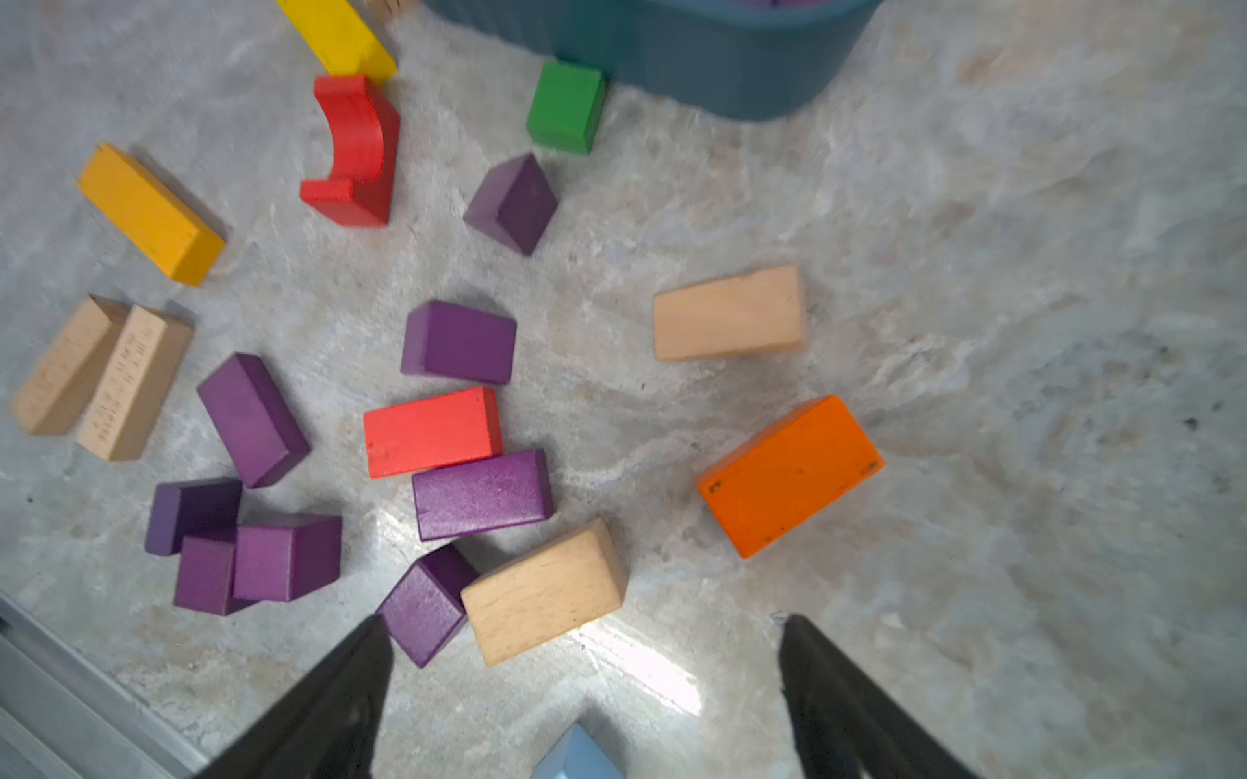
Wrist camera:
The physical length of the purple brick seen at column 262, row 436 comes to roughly 6.4 cm.
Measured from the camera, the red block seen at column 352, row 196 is 21.5 cm away.
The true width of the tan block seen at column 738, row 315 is 3.2 cm.
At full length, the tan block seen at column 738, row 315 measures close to 6.4 cm.
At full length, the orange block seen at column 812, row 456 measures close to 6.4 cm.
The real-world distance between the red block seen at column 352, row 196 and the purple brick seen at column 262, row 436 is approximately 12.3 cm.
